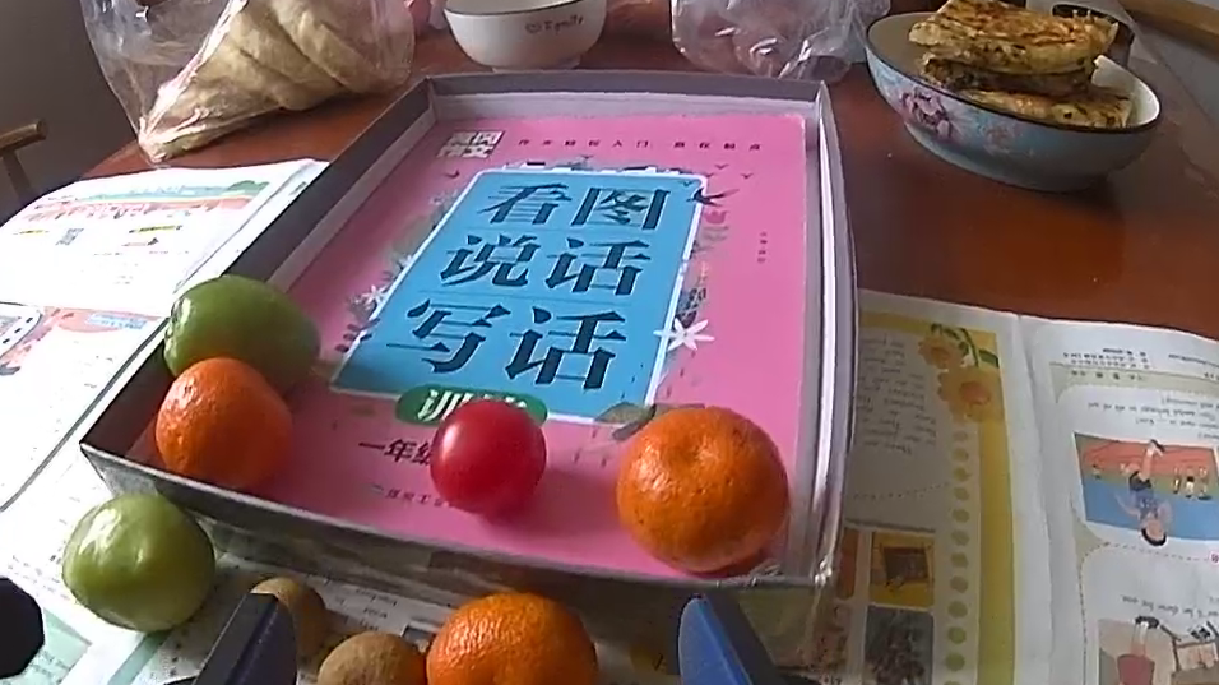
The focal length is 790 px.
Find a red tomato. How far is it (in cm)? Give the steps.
Position in the image: (485, 447)
Edges: (461, 508), (513, 404)
Size in the image = sqrt((513 - 461)**2 + (508 - 404)**2) = 116 px
True size ~ 3.1 cm
Distance = focal length * true size / size in the image = 790 * 3.1 / 116 = 21.1 cm
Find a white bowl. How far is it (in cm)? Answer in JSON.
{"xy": [534, 21], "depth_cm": 45.5}
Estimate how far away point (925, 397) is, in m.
0.242
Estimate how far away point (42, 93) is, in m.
1.052
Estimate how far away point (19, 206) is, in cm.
99.0
